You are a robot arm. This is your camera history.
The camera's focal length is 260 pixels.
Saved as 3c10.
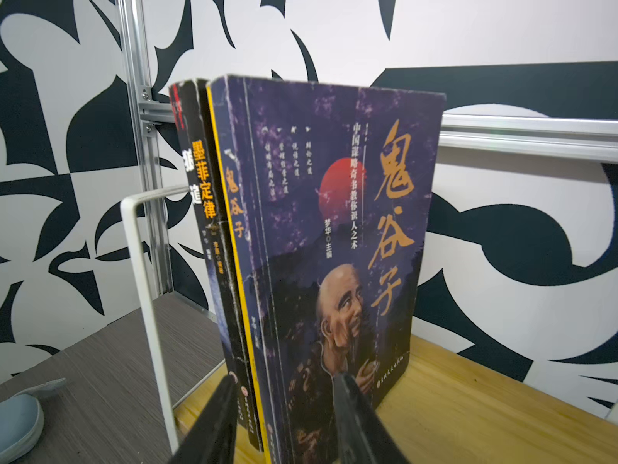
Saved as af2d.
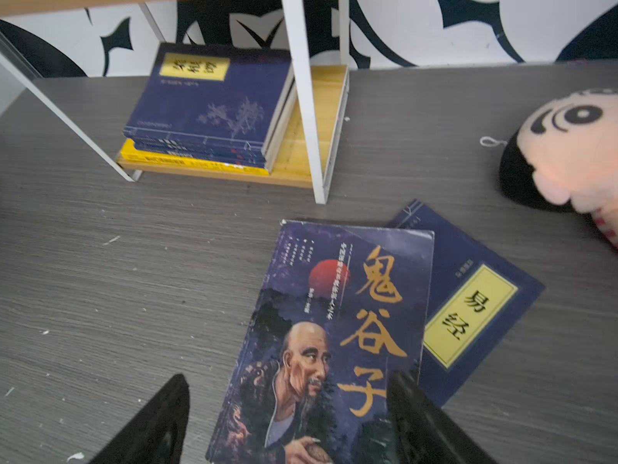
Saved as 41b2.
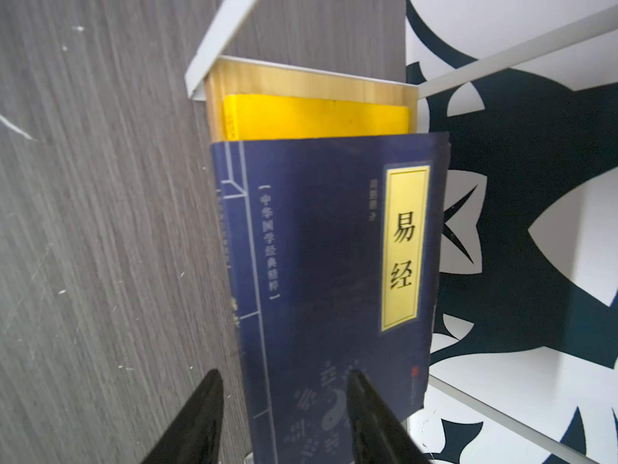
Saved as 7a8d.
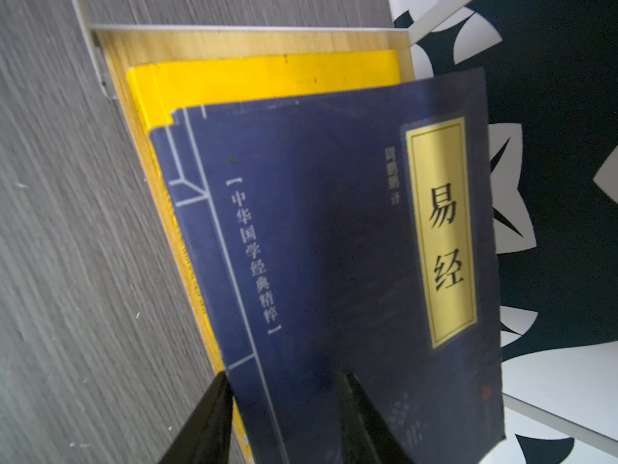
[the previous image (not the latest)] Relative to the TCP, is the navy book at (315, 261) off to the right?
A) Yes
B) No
A
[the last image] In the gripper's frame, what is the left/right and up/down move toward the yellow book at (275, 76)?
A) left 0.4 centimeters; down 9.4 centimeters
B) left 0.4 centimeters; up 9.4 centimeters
B
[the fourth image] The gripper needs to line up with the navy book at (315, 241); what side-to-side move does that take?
right 1.1 centimeters
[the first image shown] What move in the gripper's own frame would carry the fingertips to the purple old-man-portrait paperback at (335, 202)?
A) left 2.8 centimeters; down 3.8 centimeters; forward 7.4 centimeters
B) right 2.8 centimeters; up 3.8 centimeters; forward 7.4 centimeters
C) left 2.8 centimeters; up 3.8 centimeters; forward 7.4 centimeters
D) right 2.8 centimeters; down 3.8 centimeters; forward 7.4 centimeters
B
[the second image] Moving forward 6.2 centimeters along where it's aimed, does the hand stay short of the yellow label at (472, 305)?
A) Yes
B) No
A
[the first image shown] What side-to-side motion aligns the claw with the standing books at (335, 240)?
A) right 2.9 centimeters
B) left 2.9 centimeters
A
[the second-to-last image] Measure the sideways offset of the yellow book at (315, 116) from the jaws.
right 1.9 centimeters
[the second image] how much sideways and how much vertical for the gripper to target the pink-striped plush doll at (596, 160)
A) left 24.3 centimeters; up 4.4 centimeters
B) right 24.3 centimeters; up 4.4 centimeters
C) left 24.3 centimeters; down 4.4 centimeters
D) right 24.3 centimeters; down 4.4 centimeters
B
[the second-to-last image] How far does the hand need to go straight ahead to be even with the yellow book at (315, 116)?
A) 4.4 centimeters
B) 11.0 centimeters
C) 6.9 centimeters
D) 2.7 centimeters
B
